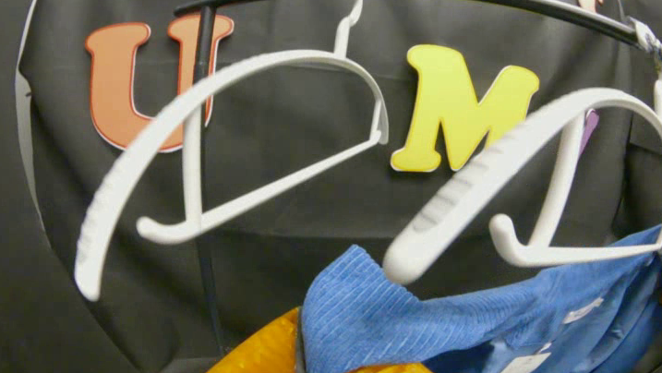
Operator: How far off is the surface at (224, 198) from whoever took this picture, in mm? Roughly is fine. Write numbers in words.
Robot: Five hundred fifteen millimetres.
Operator: What is the distance between the camera and the surface at (236, 234), in mm? Roughly is fine. Write numbers in words.
Robot: Five hundred fifty-one millimetres.
Operator: Range to the surface at (278, 205), in mm? Roughly is fine. Write numbers in words.
Robot: Five hundred forty-three millimetres.
Operator: What's the distance to the surface at (144, 91) from the camera position, in mm? Roughly is fine. Write numbers in words.
Robot: Three hundred ninety-nine millimetres.
